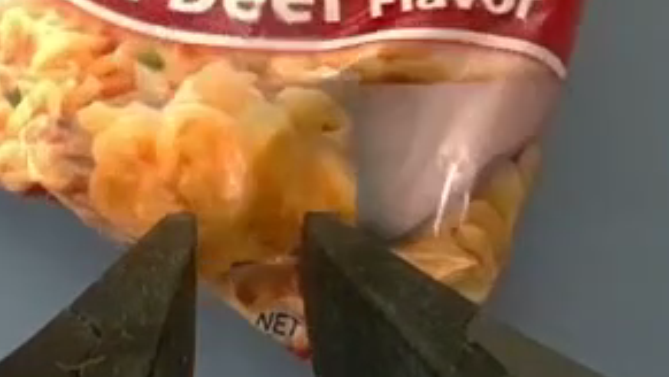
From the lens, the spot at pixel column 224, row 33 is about 106 millimeters away.
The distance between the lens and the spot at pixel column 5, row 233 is 144 millimeters.
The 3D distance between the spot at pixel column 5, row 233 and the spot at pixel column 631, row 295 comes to 114 millimeters.
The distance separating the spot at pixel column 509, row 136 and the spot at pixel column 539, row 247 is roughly 35 millimeters.
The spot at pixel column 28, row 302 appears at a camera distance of 137 millimeters.
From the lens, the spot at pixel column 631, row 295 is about 135 millimeters away.
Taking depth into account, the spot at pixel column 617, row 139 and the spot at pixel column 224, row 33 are 78 millimeters apart.
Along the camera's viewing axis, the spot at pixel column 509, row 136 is 110 millimeters out.
